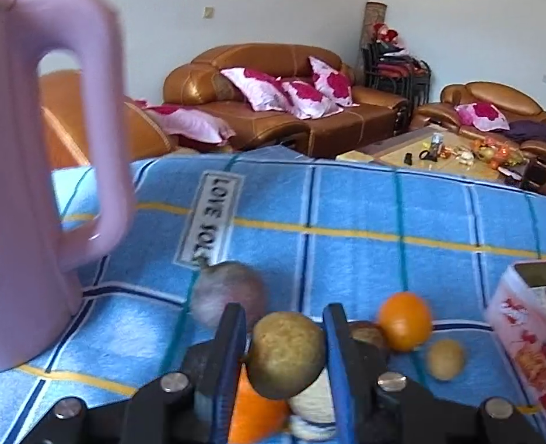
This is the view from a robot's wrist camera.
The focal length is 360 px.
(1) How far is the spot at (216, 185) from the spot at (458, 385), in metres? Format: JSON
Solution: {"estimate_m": 0.242}
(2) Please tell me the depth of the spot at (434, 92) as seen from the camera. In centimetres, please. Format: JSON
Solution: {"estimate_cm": 372.2}
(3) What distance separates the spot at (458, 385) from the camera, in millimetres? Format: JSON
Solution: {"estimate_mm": 186}
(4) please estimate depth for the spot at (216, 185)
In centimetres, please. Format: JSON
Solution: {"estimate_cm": 30.2}
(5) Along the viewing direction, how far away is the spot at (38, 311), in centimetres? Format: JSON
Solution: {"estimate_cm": 18.4}
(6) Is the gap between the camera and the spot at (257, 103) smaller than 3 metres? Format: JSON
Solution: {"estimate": true}
